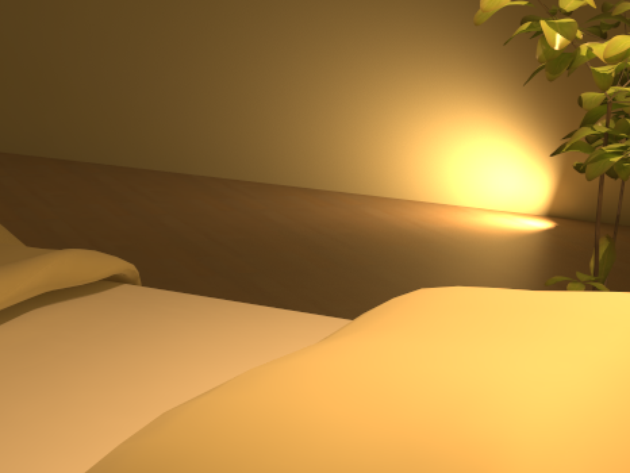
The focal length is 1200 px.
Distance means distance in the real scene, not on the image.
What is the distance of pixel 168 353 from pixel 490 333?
1.78 feet

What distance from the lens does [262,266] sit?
139 inches

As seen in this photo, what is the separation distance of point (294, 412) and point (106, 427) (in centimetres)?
38

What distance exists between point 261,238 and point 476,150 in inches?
41.2

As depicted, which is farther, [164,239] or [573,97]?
[573,97]

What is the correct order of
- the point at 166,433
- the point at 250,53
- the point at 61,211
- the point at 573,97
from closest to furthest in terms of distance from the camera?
the point at 166,433
the point at 61,211
the point at 573,97
the point at 250,53

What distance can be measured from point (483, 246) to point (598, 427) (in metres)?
3.01

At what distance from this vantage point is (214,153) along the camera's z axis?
4.87m

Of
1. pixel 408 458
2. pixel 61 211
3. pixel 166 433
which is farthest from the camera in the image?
pixel 61 211

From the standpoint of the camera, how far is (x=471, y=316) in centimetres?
123

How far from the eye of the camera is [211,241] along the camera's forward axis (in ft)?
12.5

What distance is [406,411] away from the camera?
97 cm

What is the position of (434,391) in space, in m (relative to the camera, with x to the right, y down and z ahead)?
(0.10, 0.13, 1.00)

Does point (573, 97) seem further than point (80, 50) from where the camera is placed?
No

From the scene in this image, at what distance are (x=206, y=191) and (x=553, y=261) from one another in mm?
1413

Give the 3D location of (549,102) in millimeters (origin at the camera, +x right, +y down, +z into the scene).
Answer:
(829, -478, 4413)

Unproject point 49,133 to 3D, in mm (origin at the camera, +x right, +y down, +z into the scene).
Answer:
(-1145, -448, 5104)

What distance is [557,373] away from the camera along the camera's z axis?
3.41 ft

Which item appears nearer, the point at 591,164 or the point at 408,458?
the point at 408,458

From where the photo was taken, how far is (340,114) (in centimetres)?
467

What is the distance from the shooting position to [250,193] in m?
4.60

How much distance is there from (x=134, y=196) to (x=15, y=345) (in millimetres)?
2896

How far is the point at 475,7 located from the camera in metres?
4.43
